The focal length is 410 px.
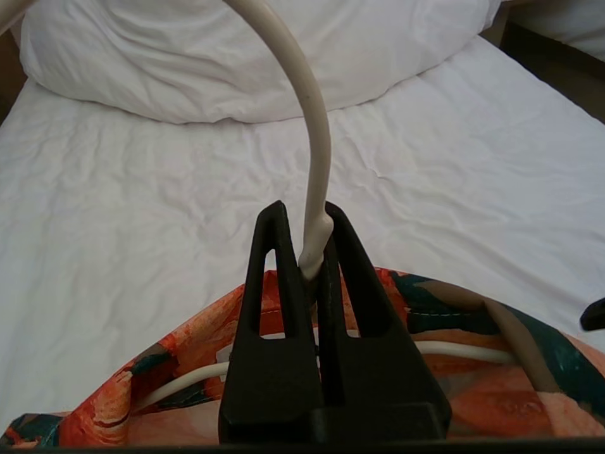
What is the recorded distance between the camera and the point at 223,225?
626mm

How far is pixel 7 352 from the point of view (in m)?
0.474

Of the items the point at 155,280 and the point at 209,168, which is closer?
the point at 155,280

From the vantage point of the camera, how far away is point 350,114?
820 millimetres

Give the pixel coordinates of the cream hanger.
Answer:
[314, 125]

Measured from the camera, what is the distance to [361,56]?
799mm

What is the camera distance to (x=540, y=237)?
0.559 meters

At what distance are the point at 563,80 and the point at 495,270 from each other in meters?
1.558

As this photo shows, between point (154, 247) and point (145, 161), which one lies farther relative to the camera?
point (145, 161)

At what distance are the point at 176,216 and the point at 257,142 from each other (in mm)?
226

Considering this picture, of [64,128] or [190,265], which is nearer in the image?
[190,265]

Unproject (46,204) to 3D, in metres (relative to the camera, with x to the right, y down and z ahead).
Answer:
(-0.444, -0.039, 0.677)

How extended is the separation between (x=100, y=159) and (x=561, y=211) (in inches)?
30.35

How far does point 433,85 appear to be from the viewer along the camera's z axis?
0.874 m

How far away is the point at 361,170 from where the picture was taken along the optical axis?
0.693 m

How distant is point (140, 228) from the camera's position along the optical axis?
62.8cm

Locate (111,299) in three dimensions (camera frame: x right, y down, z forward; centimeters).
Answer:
(-25.7, 9.7, 53.2)

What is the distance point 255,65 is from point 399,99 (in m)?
0.294
